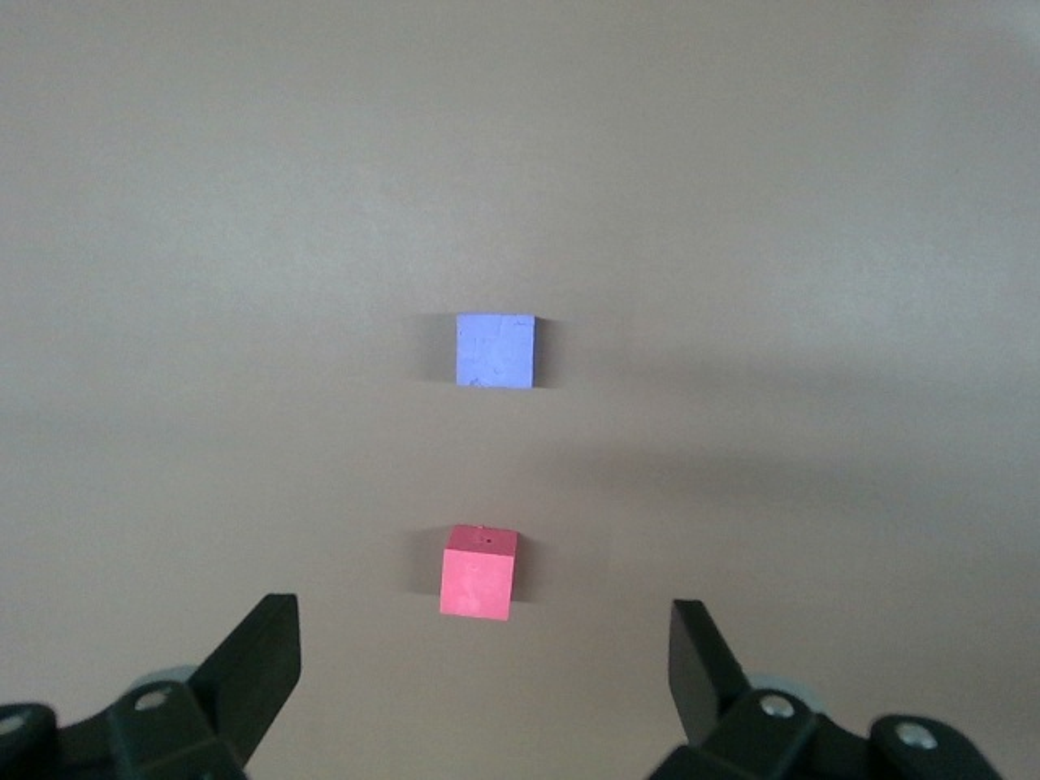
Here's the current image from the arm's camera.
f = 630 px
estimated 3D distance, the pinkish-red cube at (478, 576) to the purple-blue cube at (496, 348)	7.6 inches.
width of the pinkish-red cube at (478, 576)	2.4 inches.
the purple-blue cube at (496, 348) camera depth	20.0 inches.
